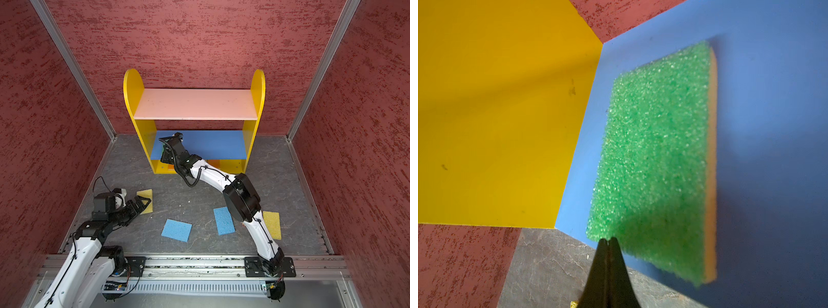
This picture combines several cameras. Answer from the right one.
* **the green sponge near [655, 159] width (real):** 7 centimeters.
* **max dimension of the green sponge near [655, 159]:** 12 centimeters.
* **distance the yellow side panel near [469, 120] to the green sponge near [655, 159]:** 12 centimeters.
